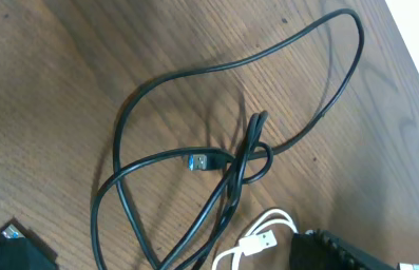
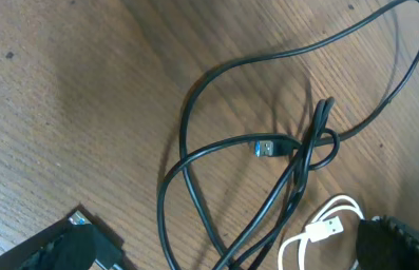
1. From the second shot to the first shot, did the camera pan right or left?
right
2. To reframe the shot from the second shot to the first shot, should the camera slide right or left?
right
